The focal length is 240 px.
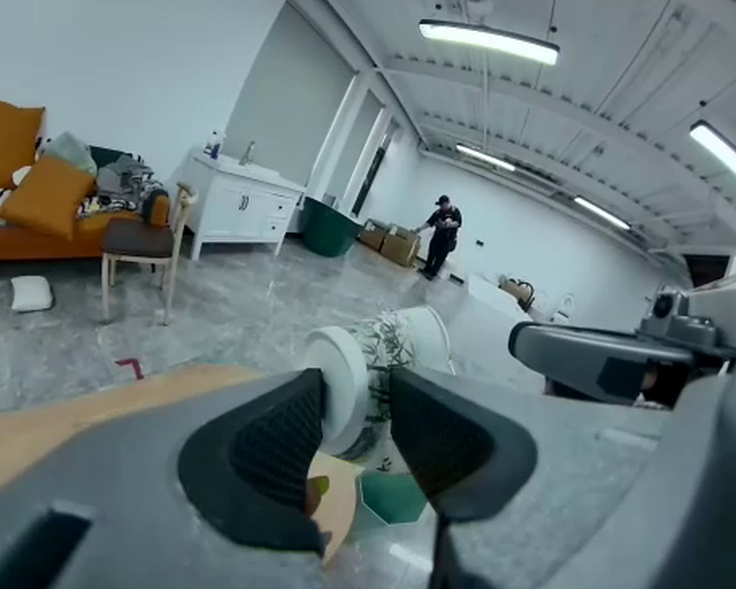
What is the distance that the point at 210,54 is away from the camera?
1070mm

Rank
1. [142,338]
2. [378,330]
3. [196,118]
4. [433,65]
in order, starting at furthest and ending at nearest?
[433,65]
[196,118]
[142,338]
[378,330]

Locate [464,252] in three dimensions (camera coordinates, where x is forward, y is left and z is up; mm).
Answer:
(5284, -2182, 900)

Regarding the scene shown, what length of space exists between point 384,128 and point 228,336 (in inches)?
159.62

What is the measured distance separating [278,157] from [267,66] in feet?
3.29

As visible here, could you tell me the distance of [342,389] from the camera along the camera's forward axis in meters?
0.10

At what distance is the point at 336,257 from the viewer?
3.35 meters

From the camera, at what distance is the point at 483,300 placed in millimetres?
2109

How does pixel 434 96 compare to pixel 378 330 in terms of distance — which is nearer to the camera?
pixel 378 330

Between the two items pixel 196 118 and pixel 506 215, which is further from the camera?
pixel 506 215

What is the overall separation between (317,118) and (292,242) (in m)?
1.66

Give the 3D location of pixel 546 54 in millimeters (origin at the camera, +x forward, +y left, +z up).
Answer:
(1022, -1379, 1674)

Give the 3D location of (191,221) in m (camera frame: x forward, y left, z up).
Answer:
(1.594, 1.402, 0.527)

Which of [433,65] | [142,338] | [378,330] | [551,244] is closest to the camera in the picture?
[378,330]

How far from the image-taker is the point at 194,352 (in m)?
1.04

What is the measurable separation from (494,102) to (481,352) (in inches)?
125.56

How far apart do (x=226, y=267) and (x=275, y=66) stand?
1997 millimetres

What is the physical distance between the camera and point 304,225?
3.05 m

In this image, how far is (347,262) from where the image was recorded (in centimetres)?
340.6

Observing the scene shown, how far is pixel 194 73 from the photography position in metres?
1.09

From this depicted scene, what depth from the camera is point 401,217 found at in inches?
224.10

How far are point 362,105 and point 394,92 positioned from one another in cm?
75.6

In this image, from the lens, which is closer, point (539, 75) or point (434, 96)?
point (539, 75)
